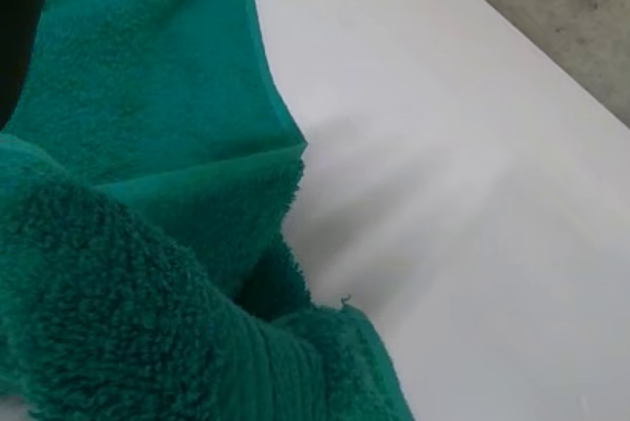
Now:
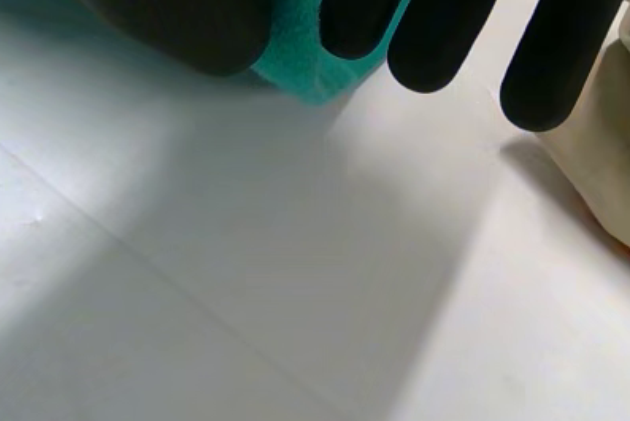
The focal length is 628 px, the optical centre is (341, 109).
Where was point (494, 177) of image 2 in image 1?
out of view
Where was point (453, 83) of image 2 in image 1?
[547, 405]
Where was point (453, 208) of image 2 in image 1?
out of view
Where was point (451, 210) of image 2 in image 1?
out of view
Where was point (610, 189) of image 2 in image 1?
out of view
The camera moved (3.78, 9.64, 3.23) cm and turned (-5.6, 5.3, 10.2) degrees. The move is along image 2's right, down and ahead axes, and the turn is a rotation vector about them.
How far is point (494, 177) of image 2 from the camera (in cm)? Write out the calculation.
Match in image 1: out of view, so can't triangulate
Estimated depth ≈ 22.8 cm
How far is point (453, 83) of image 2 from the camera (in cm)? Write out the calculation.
Match in image 1: (547, 405)
Lens distortion: small
With the camera's turn undone = (547, 405) rotated by (5.6, -5.3, -10.2) degrees = (519, 293)
Parallax in y = 293 - 83 = 210 px
Pixels from centre = 293 - 109 = 184 px
Depth = (focal length * move down - pixels from centre * move ahead) / parallax = (628 * 9.64 - 184 * 3.23) / 210 = (6053.92 - 594.32) / 210 = 5459.6 / 210 = 26.0 cm
